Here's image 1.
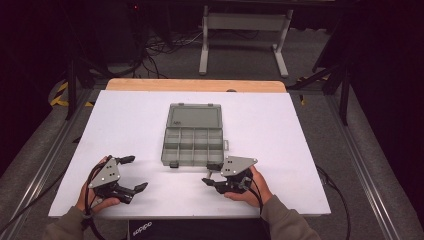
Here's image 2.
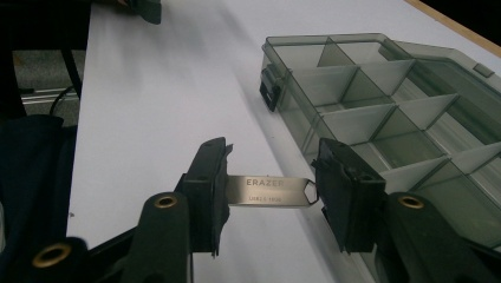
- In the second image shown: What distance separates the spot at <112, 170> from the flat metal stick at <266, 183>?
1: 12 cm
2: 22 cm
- 1
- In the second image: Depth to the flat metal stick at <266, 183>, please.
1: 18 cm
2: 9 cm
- 2
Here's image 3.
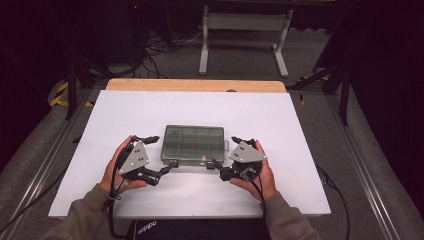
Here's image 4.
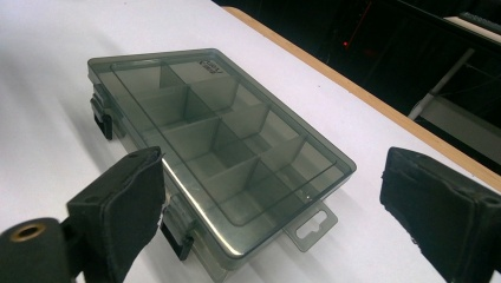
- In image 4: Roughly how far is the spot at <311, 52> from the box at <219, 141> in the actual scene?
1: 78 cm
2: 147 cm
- 2
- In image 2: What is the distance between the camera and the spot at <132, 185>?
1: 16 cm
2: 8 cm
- 1
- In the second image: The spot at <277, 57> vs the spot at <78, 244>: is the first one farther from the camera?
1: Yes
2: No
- 1
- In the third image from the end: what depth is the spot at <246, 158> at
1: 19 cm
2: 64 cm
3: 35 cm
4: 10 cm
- 1
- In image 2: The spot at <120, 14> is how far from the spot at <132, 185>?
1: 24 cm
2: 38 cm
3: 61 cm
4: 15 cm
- 1
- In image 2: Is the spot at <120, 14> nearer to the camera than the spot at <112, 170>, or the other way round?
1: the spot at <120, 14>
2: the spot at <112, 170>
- 2
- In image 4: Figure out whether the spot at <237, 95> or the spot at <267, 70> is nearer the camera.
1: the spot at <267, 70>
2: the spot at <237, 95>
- 2
